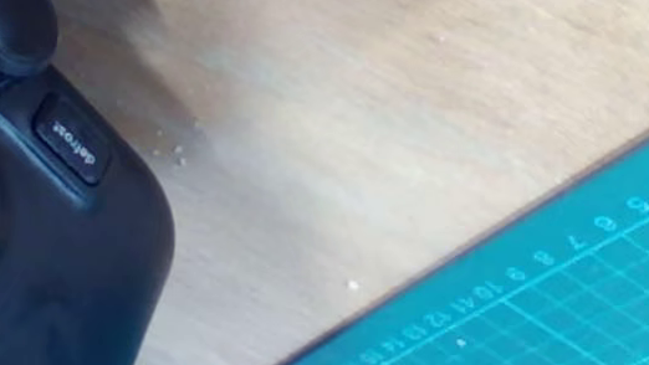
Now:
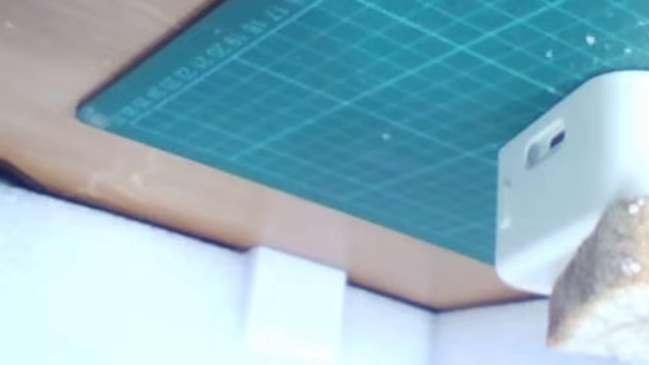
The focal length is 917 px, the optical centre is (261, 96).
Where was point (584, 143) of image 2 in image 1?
out of view
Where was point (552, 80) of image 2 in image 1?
out of view
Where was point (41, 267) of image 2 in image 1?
out of view
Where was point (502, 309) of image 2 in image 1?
out of view
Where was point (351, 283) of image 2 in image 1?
out of view
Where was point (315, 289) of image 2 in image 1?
out of view
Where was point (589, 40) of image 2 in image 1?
out of view
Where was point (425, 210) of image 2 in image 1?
out of view
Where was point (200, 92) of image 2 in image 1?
out of view
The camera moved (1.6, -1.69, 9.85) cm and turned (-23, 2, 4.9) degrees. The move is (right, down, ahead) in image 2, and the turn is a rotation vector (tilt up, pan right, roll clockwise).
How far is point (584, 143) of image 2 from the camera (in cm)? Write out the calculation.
Same point in image 1: out of view, so can't triangulate
Depth by eye ≈ 36.4 cm
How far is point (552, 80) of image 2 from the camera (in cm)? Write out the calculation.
Same point in image 1: out of view, so can't triangulate
Depth by eye ≈ 37.4 cm
